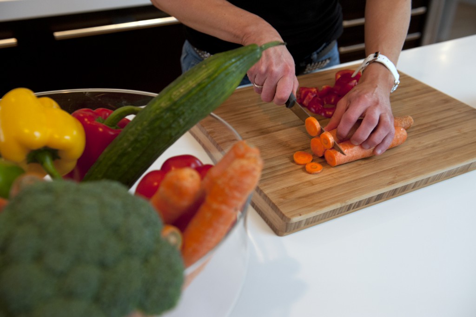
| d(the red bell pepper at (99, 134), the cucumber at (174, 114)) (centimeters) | 11.5 |
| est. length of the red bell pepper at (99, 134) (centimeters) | 10.4 |
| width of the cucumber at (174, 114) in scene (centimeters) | 4.9 |
